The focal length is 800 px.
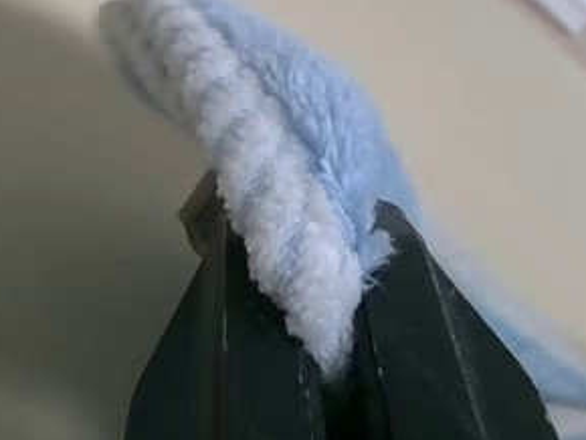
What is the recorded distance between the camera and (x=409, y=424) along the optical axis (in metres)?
0.062

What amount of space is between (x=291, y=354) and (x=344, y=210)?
0.054 ft

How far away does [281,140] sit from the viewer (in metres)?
0.077

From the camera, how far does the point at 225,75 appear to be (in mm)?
81

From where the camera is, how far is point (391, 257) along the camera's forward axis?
7.3 centimetres

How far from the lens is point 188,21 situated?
0.088 meters

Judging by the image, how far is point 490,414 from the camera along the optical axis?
0.213 ft

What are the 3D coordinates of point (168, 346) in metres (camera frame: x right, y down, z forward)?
(-0.010, 0.010, 0.066)

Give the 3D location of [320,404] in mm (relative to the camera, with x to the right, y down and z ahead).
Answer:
(2, 14, 64)

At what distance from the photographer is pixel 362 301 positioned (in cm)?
7.0

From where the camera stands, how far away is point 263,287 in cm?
6.8

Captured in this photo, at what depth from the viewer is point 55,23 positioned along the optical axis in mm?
156

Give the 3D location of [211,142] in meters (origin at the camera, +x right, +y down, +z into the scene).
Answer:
(-0.008, -0.007, 0.075)
